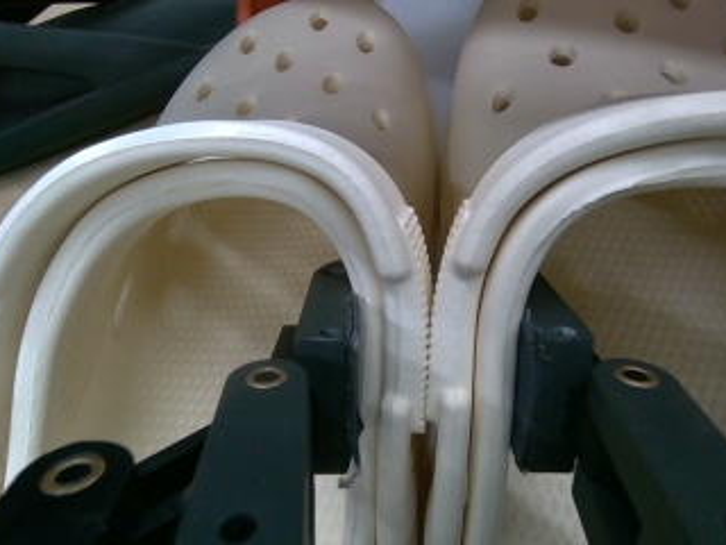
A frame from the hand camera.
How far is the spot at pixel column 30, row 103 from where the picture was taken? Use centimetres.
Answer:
About 29.2 centimetres
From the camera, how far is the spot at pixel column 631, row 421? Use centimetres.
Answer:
About 6.1 centimetres
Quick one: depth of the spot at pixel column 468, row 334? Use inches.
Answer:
About 3.3 inches
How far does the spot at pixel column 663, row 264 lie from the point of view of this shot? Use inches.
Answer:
About 5.8 inches
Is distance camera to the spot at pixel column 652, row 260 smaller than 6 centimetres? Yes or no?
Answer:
No
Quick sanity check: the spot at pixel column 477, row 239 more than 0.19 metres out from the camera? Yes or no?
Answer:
No
